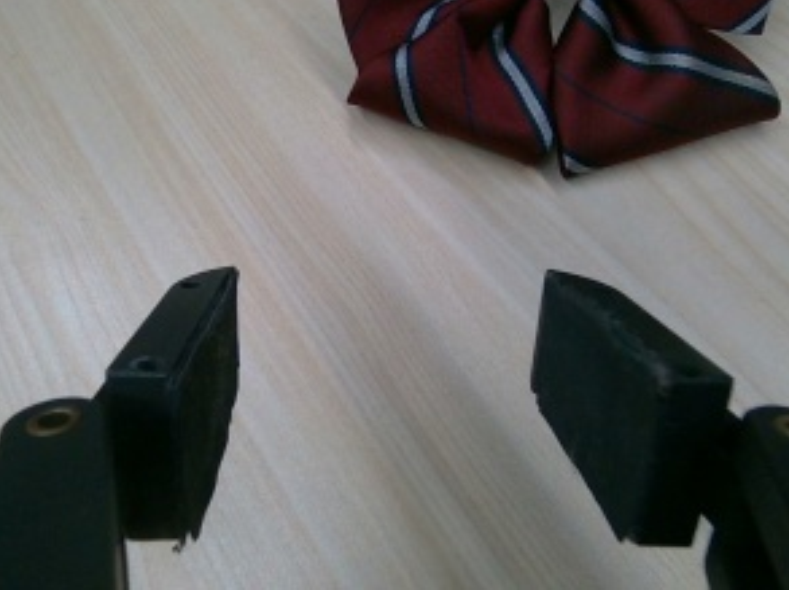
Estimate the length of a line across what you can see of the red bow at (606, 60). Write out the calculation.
True size ≈ 11.4 cm
Edge pixels: (356, 60), (747, 60)
Size in the image = 747 - 356 = 391 px
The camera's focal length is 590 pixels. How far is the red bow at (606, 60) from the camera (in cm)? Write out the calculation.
Depth = focal length * true size / size in the image = 590 * 11.4 / 391 = 17.2 cm
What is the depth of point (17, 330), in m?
0.193
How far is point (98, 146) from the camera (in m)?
0.211
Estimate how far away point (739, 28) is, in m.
0.173
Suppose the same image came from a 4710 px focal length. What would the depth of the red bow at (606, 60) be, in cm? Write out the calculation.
Depth = focal length * true size / size in the image = 4710 * 11.4 / 391 = 137.3 cm
